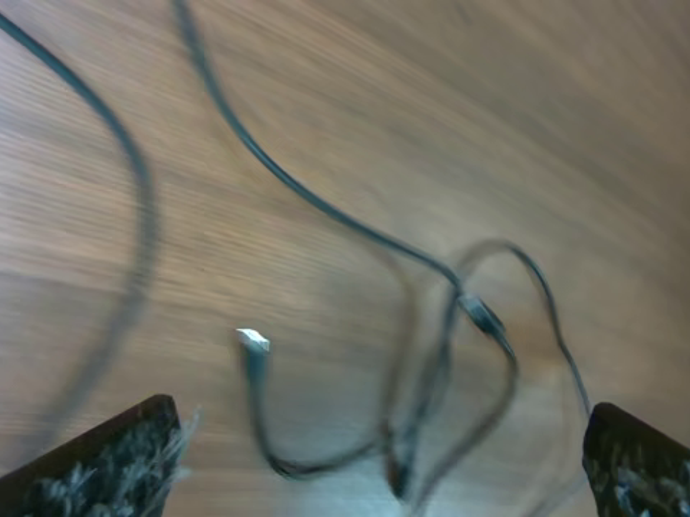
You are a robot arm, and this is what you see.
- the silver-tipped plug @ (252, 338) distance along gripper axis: 11.9 cm.
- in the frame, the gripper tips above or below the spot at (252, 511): Above.
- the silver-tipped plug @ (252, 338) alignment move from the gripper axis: Left 6.7 cm and down 6.4 cm.
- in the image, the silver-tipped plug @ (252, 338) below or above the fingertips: Above.
